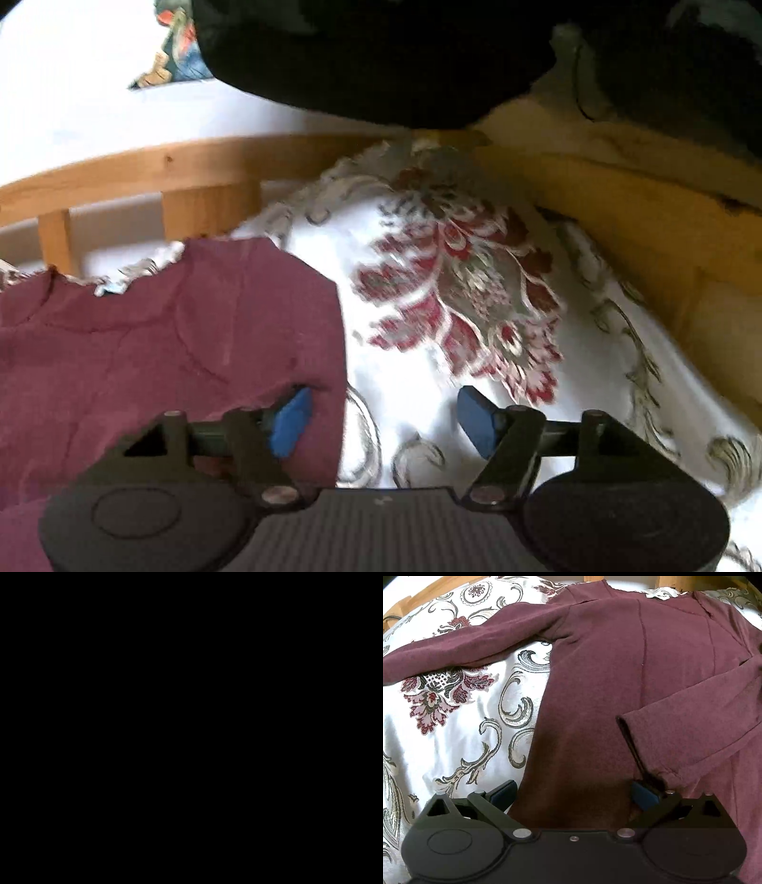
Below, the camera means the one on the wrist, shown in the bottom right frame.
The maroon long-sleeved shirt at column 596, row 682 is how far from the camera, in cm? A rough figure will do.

It's roughly 18 centimeters from the lens.

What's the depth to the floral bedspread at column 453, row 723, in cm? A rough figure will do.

About 17 centimeters.

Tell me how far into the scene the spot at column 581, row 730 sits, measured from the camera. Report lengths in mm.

Roughly 158 millimeters from the viewpoint.

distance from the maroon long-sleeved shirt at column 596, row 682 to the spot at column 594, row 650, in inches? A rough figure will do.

Around 2 inches, point to point.

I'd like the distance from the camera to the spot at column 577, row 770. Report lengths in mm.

Approximately 146 millimeters.

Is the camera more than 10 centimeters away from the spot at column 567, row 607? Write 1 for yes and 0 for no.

1

